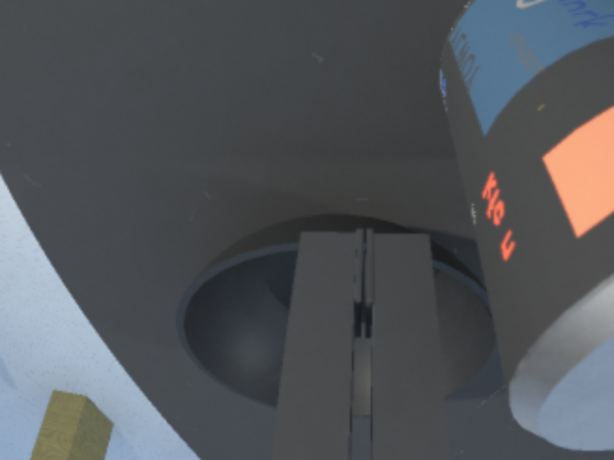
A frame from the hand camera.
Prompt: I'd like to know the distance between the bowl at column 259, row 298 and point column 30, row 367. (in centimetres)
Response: 267.9

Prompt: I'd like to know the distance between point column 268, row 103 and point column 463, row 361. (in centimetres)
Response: 13.5

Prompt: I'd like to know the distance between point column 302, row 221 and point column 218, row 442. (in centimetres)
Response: 30.2

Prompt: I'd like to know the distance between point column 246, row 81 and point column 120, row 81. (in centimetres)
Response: 4.6

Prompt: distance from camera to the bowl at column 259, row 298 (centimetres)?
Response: 22.0

